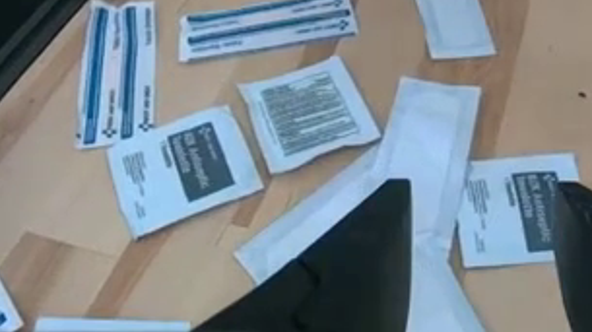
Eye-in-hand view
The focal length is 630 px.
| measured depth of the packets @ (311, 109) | 296 mm. |
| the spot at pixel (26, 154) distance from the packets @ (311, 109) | 125 mm. |
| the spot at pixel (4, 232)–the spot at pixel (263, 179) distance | 103 mm. |
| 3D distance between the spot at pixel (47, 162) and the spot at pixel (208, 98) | 72 mm. |
